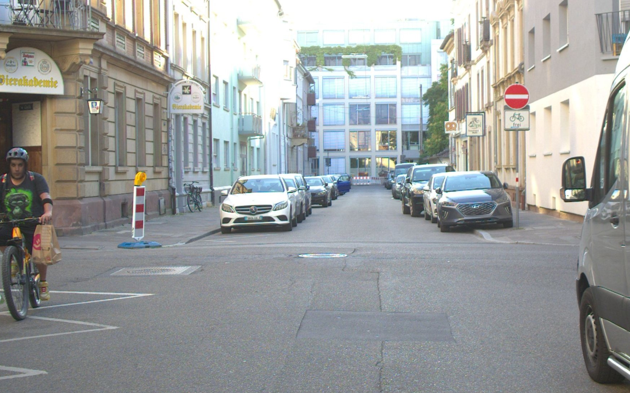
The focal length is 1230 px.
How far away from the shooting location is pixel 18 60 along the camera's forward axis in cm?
2651

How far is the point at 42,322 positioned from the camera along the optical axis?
1240 cm

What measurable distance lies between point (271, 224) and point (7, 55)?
8301 mm

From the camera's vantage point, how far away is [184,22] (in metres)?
42.0

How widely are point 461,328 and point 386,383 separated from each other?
302 cm

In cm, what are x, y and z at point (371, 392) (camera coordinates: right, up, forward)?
(38, -131, 828)

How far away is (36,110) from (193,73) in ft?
51.4

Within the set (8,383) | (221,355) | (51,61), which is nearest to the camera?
(8,383)

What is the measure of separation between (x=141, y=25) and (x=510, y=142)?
2044 centimetres

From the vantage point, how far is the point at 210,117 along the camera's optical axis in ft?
160

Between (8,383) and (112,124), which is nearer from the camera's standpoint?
(8,383)

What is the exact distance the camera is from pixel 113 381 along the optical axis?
865 cm

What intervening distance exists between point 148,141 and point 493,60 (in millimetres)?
25715

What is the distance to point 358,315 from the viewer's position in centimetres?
1231

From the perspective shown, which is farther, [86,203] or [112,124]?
[112,124]

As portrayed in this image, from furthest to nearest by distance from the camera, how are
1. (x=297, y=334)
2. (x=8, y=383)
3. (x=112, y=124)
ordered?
(x=112, y=124)
(x=297, y=334)
(x=8, y=383)

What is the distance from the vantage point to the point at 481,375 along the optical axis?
29.6ft

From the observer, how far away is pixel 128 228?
3114 cm

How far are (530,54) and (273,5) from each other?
34.4 meters

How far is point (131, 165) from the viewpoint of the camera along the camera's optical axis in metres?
33.9

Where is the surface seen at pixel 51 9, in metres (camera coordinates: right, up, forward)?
(-5.90, 4.16, 27.63)

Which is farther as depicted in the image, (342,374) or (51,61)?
(51,61)

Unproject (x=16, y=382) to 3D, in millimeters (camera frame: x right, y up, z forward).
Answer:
(-2099, -1303, 8682)
